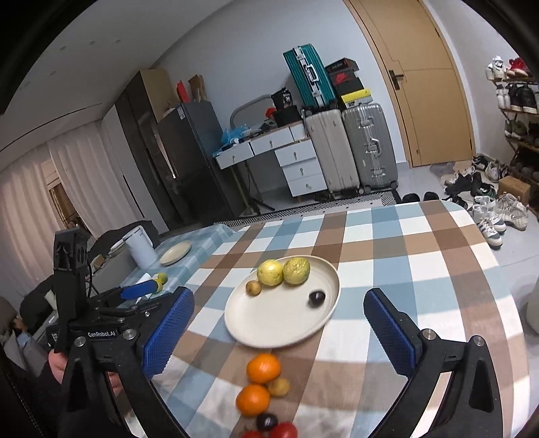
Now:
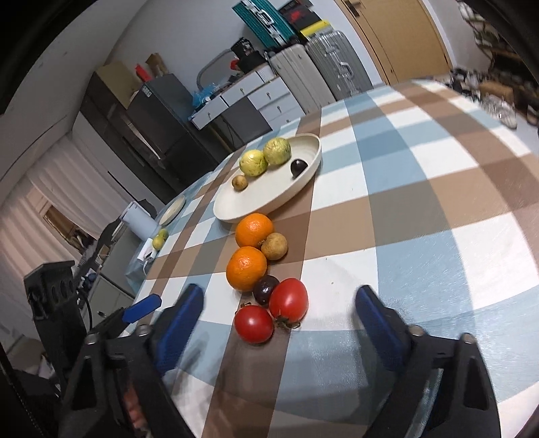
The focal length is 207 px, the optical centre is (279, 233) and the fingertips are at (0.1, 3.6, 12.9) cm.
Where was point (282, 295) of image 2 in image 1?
[281, 432]
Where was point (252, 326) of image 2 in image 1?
out of view
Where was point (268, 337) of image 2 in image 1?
out of view
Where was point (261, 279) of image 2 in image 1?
[264, 413]
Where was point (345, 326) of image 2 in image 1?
out of view
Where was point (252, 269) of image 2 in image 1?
[258, 406]
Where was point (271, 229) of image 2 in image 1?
[278, 372]
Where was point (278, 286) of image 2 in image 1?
[277, 425]
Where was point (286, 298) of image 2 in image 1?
[283, 434]
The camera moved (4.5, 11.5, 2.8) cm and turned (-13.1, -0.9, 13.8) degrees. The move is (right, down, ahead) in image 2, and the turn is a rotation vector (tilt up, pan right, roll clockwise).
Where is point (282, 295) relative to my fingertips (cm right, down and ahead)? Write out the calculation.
Same point in image 1: (281, 432)
Lens distortion: too large to triangulate
Estimated depth ≈ 14.2 cm
Right of the camera = (x − centre x) × depth / focal length = (282 − 279) × 14.2 / 207 = 0.2 cm
Down from the camera = (y − centre y) × depth / focal length = (295 − 233) × 14.2 / 207 = 4.3 cm
From the fingertips = (right, down, depth) − fingertips = (0.2, 4.3, 14.2) − (0.1, 3.6, 12.9) = (0.1, 0.7, 1.3) cm
Is that point where the fingertips would close? maybe
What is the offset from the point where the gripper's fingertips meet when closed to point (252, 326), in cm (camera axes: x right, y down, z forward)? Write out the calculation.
Same point in image 1: out of view, so can't triangulate
Estimated depth ≈ 13.7 cm
Right of the camera ≈ -1.9 cm
Down from the camera ≈ 6.7 cm
From the fingertips = (right, down, depth) − fingertips = (-1.9, 6.7, 13.7) − (0.1, 3.6, 12.9) = (-2.0, 3.1, 0.8) cm
Is that point where the fingertips would close? no
